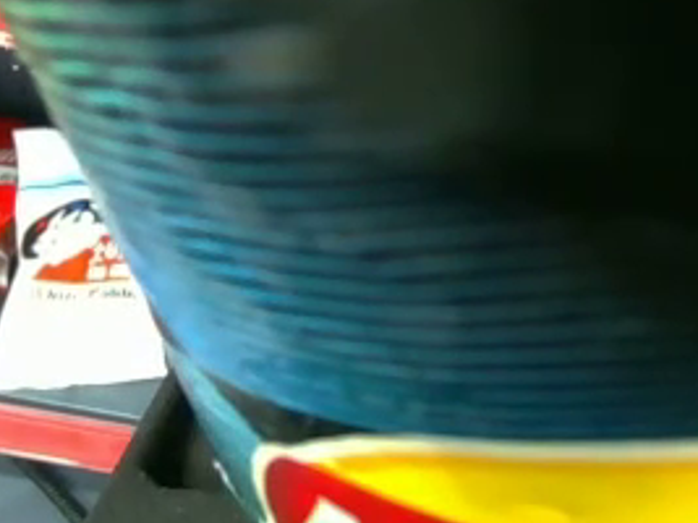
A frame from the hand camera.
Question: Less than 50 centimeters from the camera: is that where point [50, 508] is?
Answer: no

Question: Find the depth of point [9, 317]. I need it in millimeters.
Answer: 662 millimeters

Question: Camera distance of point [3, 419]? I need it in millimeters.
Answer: 640 millimeters

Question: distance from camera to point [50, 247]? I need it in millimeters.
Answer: 674 millimeters

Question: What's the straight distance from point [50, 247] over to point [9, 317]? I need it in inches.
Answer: 2.4 inches

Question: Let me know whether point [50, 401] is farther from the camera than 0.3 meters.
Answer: yes

